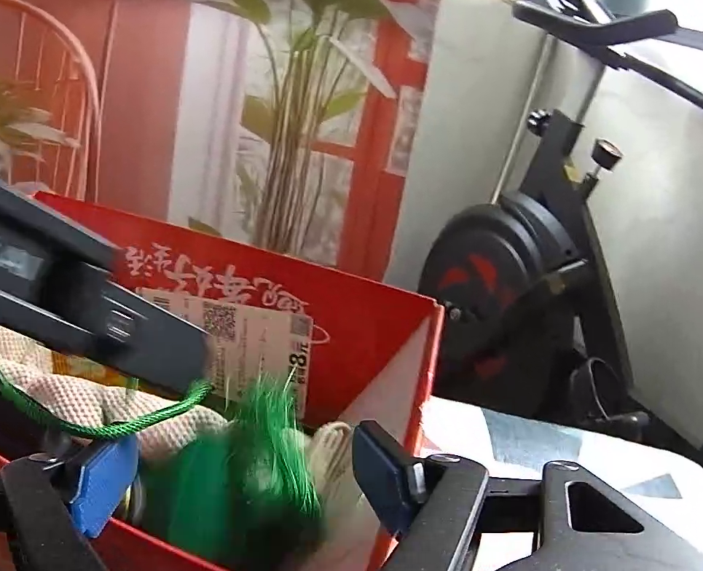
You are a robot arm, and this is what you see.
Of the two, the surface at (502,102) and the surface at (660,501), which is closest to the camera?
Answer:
The surface at (660,501)
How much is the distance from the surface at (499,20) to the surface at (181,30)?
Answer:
About 84.4 cm
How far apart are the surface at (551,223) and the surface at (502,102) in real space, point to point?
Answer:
About 48.7 cm
